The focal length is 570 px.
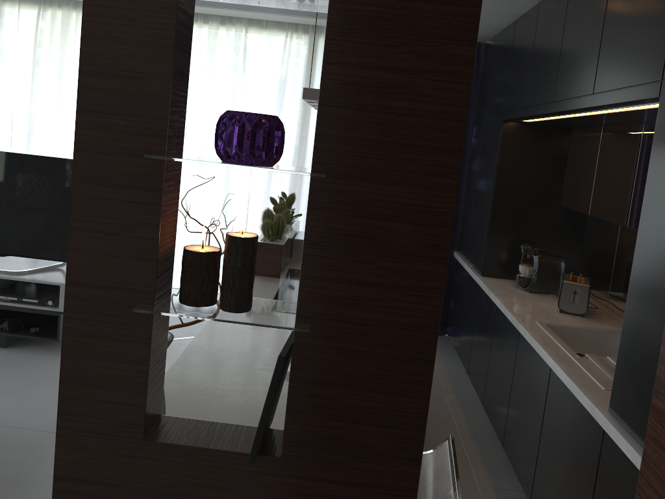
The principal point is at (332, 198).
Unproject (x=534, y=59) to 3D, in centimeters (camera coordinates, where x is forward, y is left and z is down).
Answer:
(337, -119, -81)

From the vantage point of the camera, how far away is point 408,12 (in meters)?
1.04

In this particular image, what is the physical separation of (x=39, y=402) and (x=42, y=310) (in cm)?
73

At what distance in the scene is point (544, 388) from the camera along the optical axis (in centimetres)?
264

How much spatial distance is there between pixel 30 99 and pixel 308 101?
3.24 meters

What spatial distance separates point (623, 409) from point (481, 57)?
354 cm

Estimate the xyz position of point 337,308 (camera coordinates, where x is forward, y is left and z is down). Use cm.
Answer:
(109, -1, 21)

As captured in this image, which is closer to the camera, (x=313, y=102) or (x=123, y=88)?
(x=123, y=88)

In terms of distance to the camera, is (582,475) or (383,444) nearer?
(383,444)

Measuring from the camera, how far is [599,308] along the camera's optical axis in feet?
11.5

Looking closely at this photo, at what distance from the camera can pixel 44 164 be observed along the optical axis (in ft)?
12.5

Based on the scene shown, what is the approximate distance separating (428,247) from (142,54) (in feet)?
2.10

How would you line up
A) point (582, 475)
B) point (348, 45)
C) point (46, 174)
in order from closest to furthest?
point (348, 45) < point (582, 475) < point (46, 174)

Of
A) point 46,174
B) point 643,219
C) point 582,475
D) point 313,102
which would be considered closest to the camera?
point 643,219

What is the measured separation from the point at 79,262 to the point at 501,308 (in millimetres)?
2752

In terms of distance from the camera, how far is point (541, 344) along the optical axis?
270 centimetres

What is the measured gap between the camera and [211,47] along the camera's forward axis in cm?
498

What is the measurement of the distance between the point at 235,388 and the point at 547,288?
2.50 metres

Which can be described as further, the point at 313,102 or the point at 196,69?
the point at 196,69

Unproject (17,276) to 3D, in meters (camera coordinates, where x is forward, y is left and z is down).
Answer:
(3.73, 2.05, 0.51)

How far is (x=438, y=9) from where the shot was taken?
103cm

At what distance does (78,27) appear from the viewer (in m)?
5.08

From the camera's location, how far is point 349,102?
3.46 ft
